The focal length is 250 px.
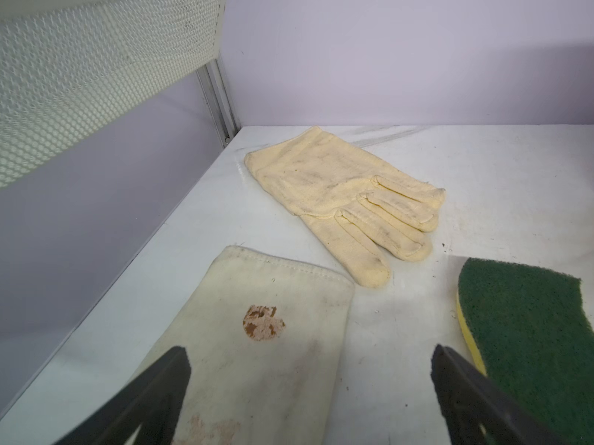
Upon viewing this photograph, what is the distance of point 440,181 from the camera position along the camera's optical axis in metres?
0.274

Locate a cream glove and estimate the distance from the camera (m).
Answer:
(340, 193), 0.276 m

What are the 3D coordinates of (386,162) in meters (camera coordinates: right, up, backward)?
(0.110, 0.069, -0.301)

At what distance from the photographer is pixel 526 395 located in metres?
0.121

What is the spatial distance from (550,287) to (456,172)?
158mm

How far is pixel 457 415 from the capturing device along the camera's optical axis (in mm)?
81

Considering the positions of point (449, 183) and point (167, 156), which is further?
point (167, 156)

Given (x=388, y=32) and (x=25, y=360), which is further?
(x=388, y=32)

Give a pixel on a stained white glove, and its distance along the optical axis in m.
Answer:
(271, 346), 0.177 m

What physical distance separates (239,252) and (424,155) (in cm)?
25.2

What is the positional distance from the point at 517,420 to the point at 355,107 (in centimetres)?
41.4

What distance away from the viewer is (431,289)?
0.192m

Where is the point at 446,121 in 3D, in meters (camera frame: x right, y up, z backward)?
(0.236, 0.149, -0.376)

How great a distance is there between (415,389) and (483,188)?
0.688ft

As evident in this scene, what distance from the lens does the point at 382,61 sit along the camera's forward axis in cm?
35.2

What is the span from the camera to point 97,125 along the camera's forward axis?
153 millimetres

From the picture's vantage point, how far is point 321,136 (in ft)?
1.222

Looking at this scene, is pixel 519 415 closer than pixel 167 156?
Yes

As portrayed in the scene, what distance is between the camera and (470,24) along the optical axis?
11.72 inches
